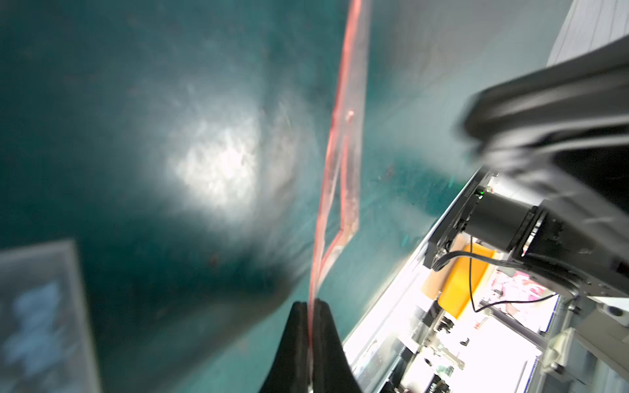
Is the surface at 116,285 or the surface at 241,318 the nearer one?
surface at 116,285
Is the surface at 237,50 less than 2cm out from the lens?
no
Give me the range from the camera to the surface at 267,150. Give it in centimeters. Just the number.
6.1
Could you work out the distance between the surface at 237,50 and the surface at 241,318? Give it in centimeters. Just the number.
8.1
